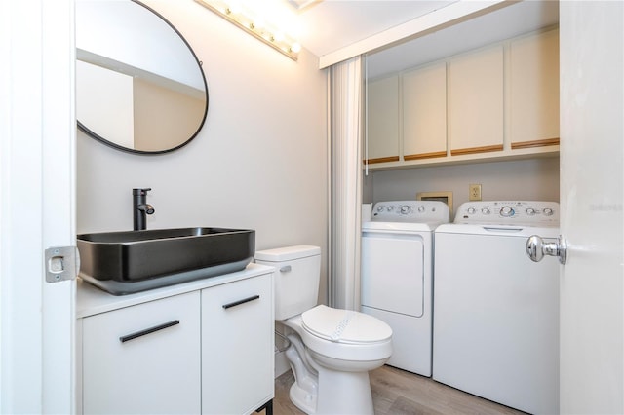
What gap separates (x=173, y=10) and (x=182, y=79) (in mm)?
297

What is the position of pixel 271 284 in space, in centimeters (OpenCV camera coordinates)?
(-18, 34, 125)

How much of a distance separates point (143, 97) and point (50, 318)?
1.02 m

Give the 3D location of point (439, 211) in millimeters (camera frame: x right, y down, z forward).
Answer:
(988, 34, 2223)

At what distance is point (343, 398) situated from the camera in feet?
4.55

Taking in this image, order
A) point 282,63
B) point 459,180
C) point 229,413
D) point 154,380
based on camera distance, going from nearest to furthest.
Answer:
point 154,380 → point 229,413 → point 282,63 → point 459,180

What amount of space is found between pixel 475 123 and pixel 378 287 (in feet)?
4.49

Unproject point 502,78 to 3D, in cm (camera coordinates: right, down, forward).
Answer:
(131, -88, 196)

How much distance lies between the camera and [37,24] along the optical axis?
0.48m

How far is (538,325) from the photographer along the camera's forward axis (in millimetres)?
1500

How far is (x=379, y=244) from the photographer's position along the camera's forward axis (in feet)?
6.64

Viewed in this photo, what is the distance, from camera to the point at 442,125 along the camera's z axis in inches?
86.3

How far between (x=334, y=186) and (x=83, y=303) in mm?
1651

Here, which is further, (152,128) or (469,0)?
(469,0)

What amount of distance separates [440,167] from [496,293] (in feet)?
4.01

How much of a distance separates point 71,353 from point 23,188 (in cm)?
31

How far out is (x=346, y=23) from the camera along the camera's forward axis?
1757mm

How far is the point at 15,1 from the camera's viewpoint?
45 centimetres

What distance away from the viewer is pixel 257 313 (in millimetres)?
1179

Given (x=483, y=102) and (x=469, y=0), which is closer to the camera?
(x=469, y=0)

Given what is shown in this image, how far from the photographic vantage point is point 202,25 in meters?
1.41

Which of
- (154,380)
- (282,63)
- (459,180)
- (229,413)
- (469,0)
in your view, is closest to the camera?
(154,380)

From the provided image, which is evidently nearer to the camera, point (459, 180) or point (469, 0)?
point (469, 0)
